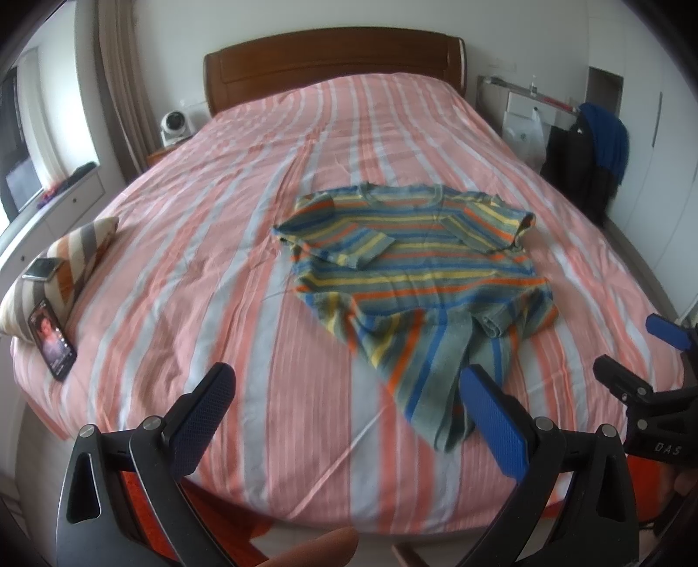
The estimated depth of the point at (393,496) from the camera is 18.5 centimetres.
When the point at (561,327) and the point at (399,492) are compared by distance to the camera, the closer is the point at (399,492).
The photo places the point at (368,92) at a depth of 117.2 centimetres.
